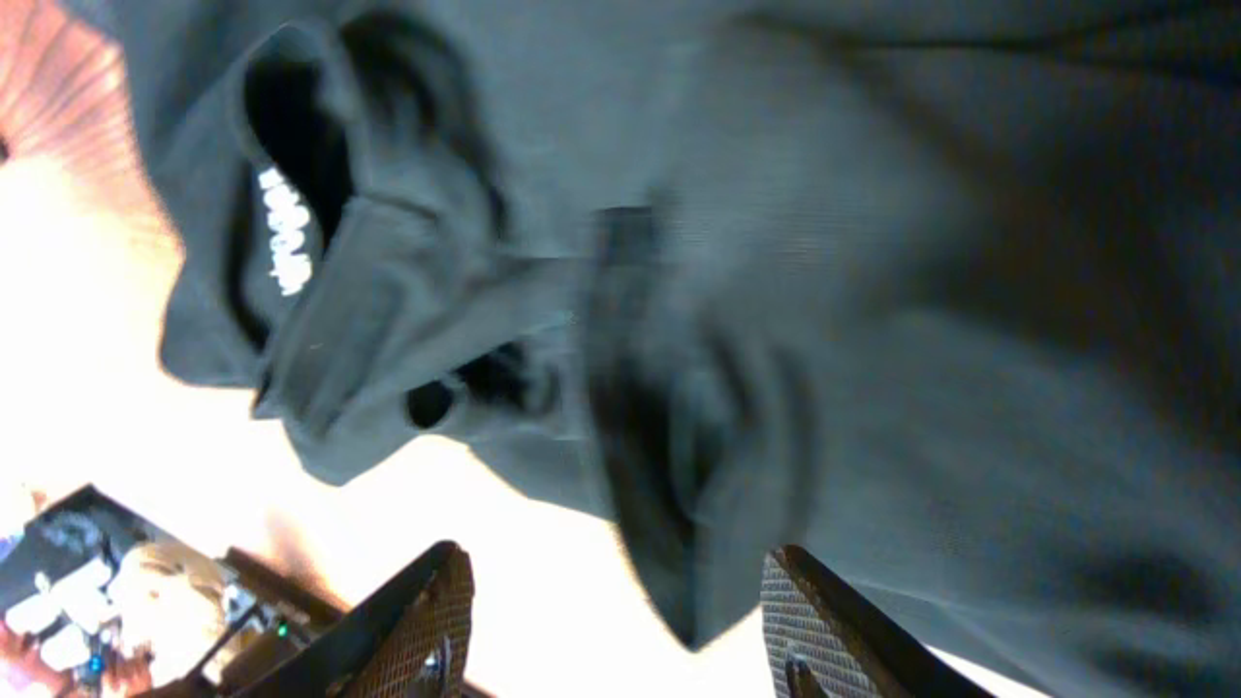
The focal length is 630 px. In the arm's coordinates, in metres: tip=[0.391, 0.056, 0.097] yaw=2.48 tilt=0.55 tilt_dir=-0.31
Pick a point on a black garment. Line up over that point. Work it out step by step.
Black garment: at (881, 317)
Going straight down, the gripper lands at: (753, 368)
Offset right in the picture ≈ 0.022 m
Offset up in the picture ≈ 0.019 m
Picture right, in the arm's axes = (cos(yaw), sin(yaw)) = (cos(2.48), sin(2.48)) = (-0.789, 0.614)
Picture up, in the arm's axes = (-sin(yaw), cos(yaw)) = (-0.614, -0.789)
Move = offset right × picture right + offset up × picture up = 0.022 × (-0.789, 0.614) + 0.019 × (-0.614, -0.789) = (-0.029, -0.001) m
Target = tip + move = (0.391, 0.056) + (-0.029, -0.001) = (0.362, 0.055) m
Length of the move = √((-0.029)² + (-0.001)²) = 0.029 m
Lined up before the move (within 0.02 m)? 0.029 ≥ 0.02, so no
